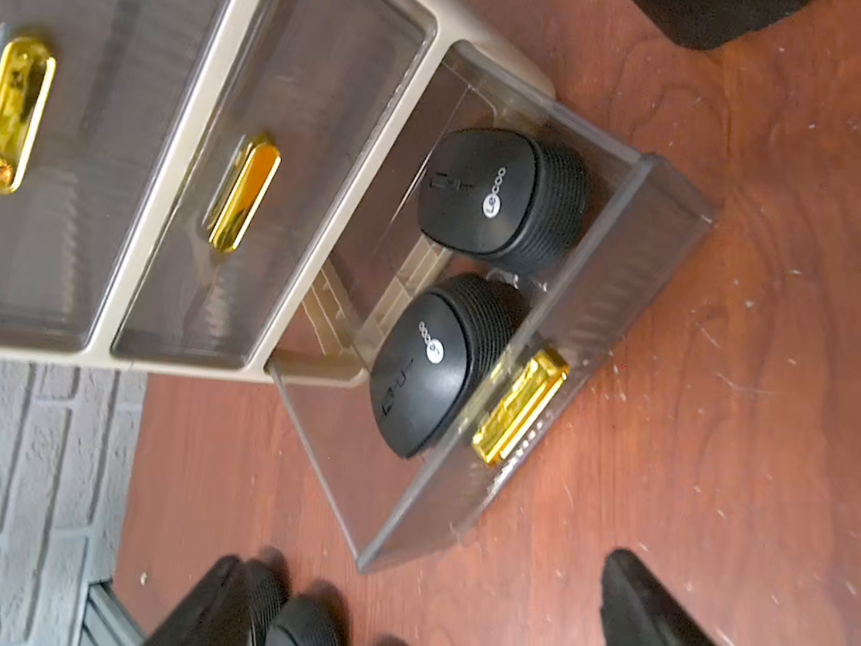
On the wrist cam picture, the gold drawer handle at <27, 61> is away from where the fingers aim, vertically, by 3.0 in up.
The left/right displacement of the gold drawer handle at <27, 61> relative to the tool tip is 4.9 in left.
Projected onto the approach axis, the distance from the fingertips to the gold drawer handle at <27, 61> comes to 4.2 in.
